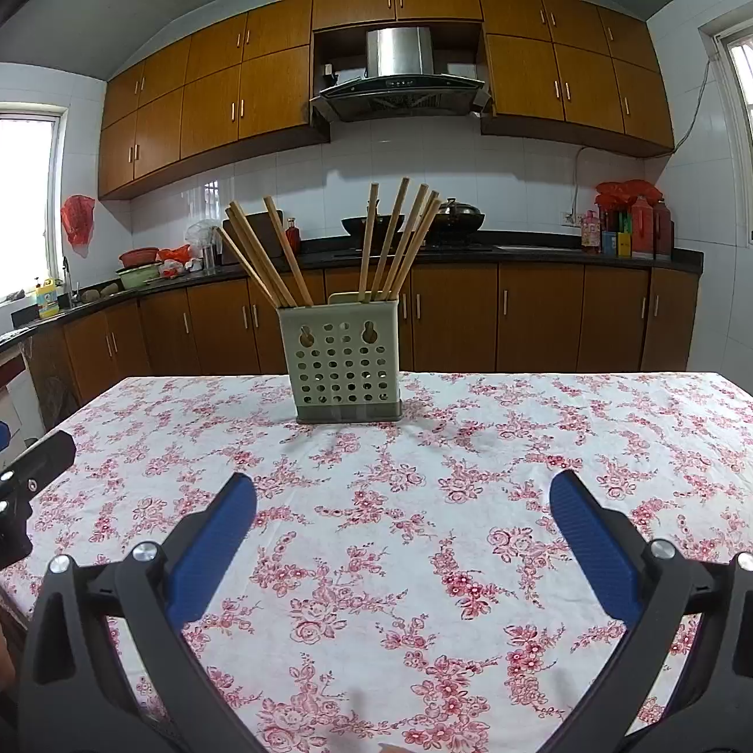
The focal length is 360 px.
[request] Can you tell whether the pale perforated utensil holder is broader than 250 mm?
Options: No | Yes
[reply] No
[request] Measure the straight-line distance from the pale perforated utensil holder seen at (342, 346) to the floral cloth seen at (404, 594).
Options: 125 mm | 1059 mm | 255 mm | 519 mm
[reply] 255 mm
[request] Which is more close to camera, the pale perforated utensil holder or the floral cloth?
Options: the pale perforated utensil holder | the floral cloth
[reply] the floral cloth
